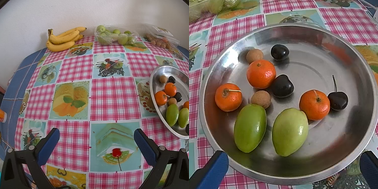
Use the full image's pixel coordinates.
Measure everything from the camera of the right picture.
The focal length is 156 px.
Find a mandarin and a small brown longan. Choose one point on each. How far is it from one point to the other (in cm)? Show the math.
Mandarin: pixel (314, 104), depth ≈ 17.8 cm
Small brown longan: pixel (261, 99), depth ≈ 19.0 cm
Difference across the image ≈ 6.5 cm
Depth difference = 19.0 - 17.8 = 1.2 cm
Distance = √(difference across the image² + depth difference²) = √(6.5² + 1.2²) = 6.6 cm
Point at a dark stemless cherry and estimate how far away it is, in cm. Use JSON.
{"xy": [281, 86], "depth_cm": 19.7}
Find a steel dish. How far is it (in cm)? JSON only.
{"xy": [349, 156], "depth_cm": 14.9}
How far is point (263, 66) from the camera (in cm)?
19.5
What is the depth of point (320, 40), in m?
0.23
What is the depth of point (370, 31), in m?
0.28
